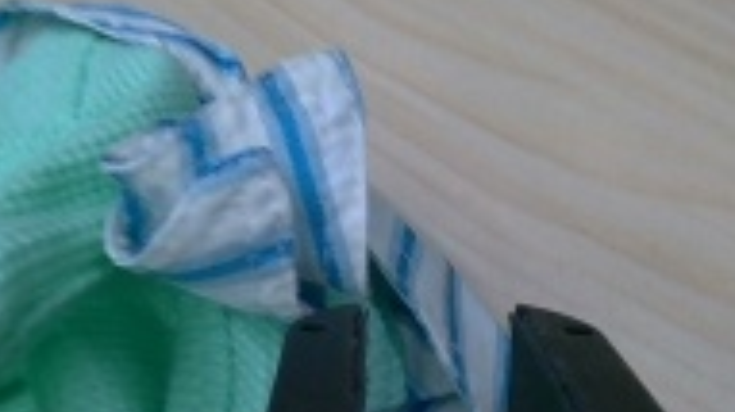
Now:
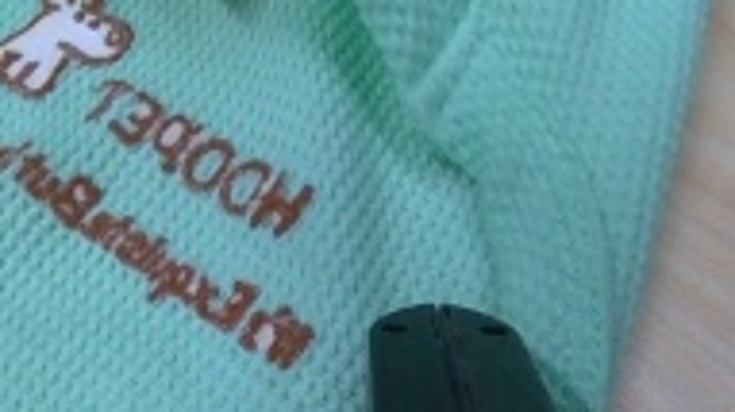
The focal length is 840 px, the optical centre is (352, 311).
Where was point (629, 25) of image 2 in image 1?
out of view
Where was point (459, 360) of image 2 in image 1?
on the gripper
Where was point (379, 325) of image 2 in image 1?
on the gripper
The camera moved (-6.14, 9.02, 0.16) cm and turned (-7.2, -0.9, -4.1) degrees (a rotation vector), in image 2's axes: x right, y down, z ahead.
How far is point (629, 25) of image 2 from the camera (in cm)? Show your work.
Match in image 1: out of view, so can't triangulate
Depth by eye ≈ 12.2 cm
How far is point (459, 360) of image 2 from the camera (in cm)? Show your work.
Match in image 1: it moves with the camera, so can't triangulate
Depth by eye ≈ 8.6 cm
